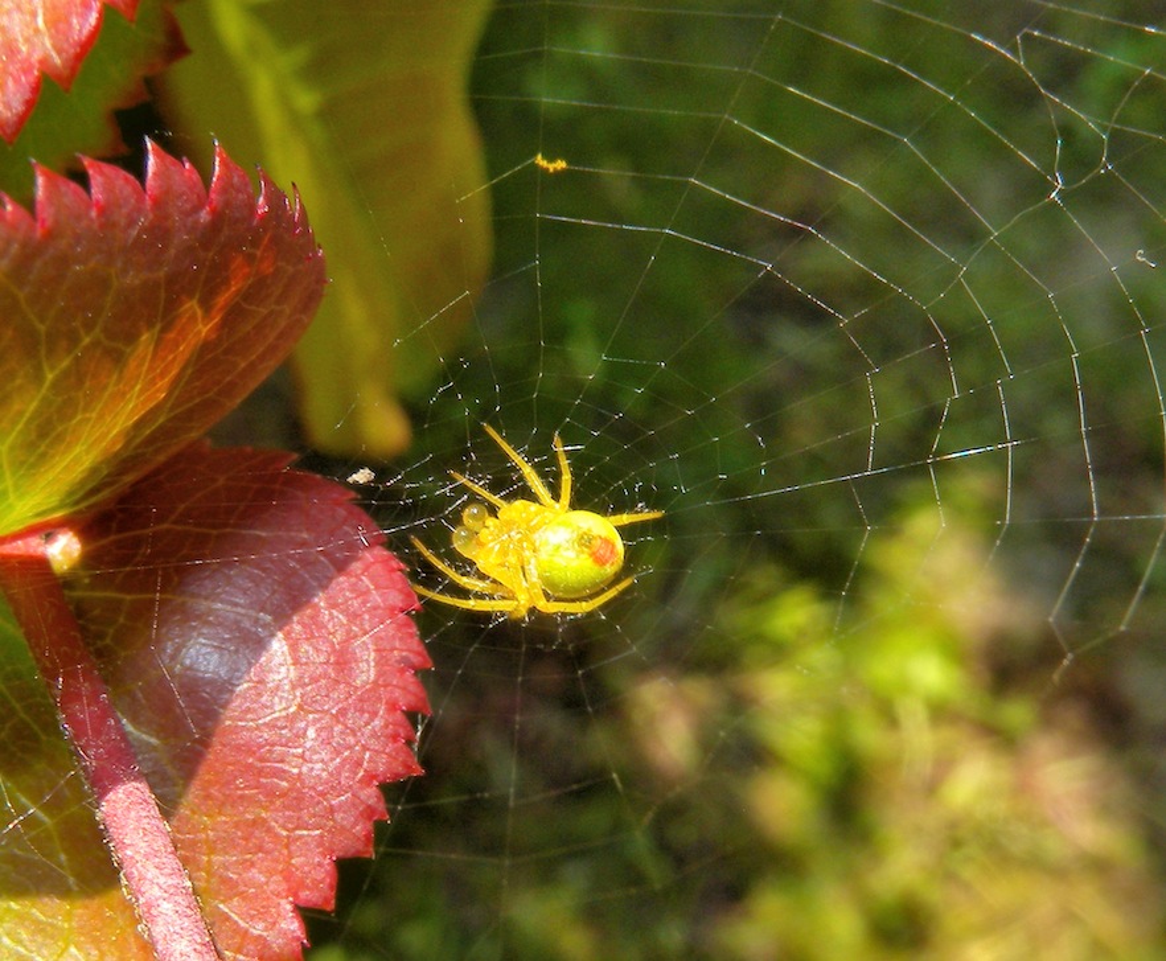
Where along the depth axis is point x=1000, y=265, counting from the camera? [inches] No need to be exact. 3 in.
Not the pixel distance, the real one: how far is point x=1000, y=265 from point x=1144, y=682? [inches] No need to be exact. 1 in.
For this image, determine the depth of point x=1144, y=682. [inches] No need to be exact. 3 in.
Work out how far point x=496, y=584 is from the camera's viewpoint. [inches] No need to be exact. 3 in.
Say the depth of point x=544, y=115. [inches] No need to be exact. 3 in.
